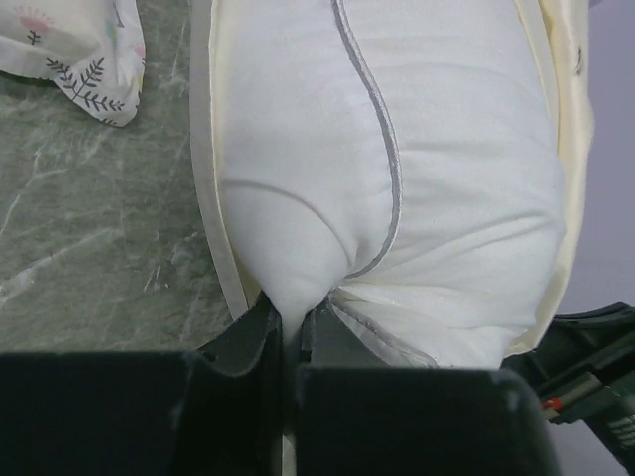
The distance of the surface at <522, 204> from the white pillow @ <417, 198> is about 1.8 inches.
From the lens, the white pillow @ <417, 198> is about 4.9 inches away.
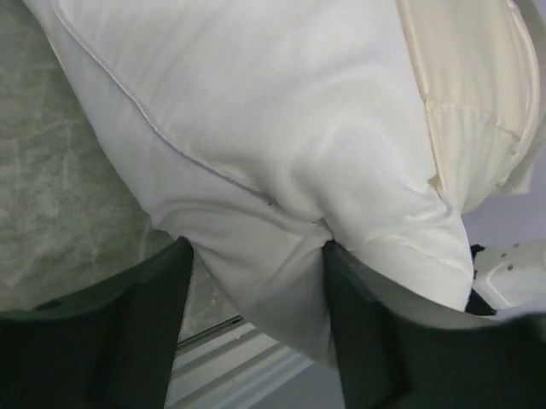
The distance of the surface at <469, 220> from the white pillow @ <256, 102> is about 28.0 inches.
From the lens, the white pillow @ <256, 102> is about 5.4 inches away.
